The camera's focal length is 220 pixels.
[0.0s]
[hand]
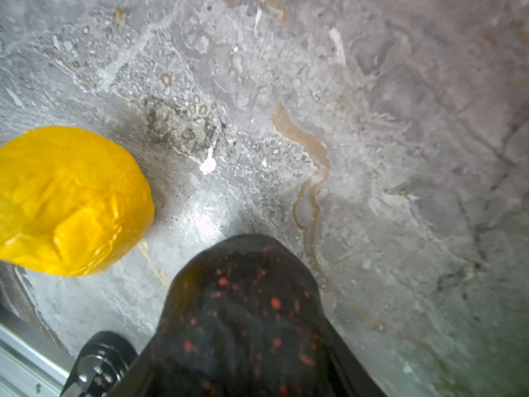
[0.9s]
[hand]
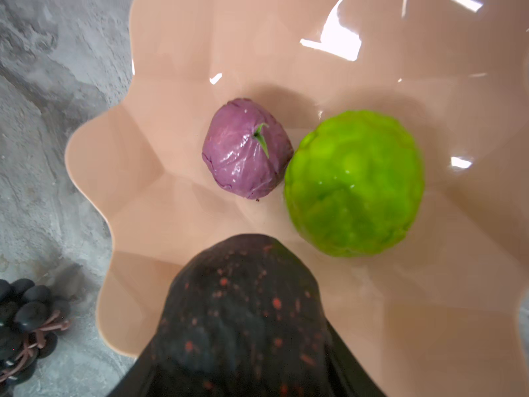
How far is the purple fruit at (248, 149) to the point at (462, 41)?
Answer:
As the crow flies, the purple fruit at (248, 149) to the point at (462, 41) is 4.6 inches.
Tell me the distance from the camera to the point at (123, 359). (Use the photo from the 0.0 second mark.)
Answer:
The point at (123, 359) lies at roughly 4.6 inches from the camera.
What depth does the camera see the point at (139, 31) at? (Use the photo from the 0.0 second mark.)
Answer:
The image puts the point at (139, 31) at a depth of 3.5 inches.
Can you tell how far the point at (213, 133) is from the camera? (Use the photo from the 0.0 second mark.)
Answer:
The distance from the camera to the point at (213, 133) is 3.7 inches.
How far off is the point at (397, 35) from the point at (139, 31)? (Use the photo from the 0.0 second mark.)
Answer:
The actual distance between the point at (139, 31) and the point at (397, 35) is close to 4.0 inches.
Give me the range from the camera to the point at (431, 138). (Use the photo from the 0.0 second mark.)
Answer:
The point at (431, 138) appears at a camera distance of 3.4 inches.
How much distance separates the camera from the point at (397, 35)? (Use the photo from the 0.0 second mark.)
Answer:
The camera's distance to the point at (397, 35) comes out to 3.2 inches.
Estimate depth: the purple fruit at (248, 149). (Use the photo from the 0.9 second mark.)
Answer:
The estimated depth of the purple fruit at (248, 149) from the camera is 4.8 inches.
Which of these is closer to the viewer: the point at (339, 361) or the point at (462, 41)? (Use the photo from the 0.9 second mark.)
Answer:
Comparing how far the point at (339, 361) and the point at (462, 41) are from the camera, the nearer is the point at (339, 361).
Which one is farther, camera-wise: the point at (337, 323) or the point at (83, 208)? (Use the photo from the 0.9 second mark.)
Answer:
Comparing the point at (337, 323) with the point at (83, 208), the object at greater depth is the point at (83, 208).
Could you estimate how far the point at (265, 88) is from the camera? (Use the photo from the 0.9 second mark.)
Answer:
Judging by eye, the point at (265, 88) is 6.3 inches from the camera.
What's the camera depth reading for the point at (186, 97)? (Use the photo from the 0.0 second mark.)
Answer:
The point at (186, 97) is at a depth of 3.6 inches.
